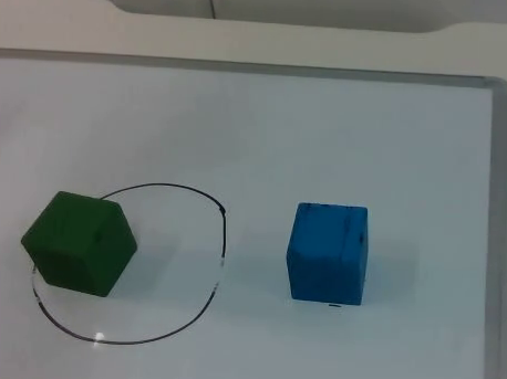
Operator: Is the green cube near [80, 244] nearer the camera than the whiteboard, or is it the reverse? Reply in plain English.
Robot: When the green cube near [80, 244] and the whiteboard are compared by distance to the camera, the closer is the green cube.
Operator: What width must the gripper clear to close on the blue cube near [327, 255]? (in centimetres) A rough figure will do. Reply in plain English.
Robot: For the blue cube near [327, 255], the width is 5 cm.
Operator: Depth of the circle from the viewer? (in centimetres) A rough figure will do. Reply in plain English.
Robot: The estimated depth of the circle from the camera is 49 cm.
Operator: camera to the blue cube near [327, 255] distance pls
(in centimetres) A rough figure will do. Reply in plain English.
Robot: Seen from the camera, the blue cube near [327, 255] lies at a depth of 43 cm.
